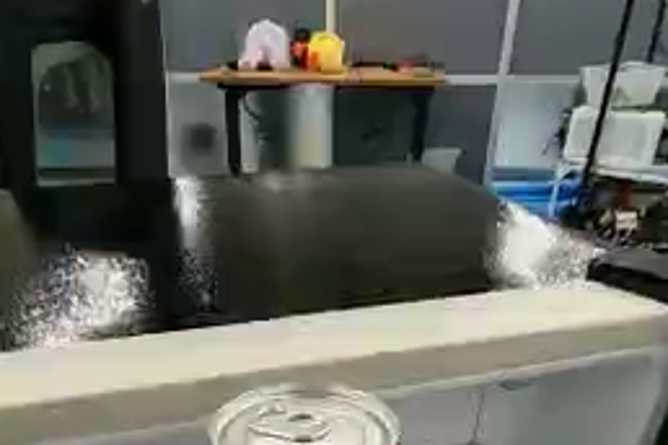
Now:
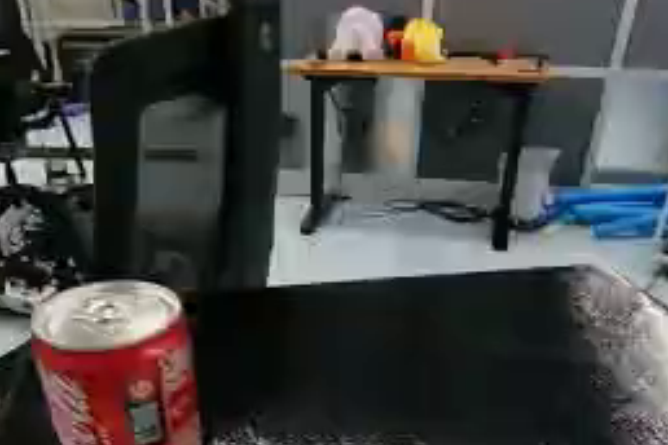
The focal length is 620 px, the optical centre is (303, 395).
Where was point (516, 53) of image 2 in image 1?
[414, 62]
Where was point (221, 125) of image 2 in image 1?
[109, 78]
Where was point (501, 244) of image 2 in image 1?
hidden
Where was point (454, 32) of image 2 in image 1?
[357, 44]
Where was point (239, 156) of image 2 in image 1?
[125, 98]
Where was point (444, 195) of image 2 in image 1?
hidden
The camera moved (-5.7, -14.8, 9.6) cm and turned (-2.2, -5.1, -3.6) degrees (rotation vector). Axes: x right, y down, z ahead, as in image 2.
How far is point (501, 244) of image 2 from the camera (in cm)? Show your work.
Same point in image 1: hidden, so can't triangulate
Depth by eye ≈ 280.2 cm
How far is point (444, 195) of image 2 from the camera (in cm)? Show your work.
Same point in image 1: hidden, so can't triangulate
Depth by eye ≈ 322.2 cm
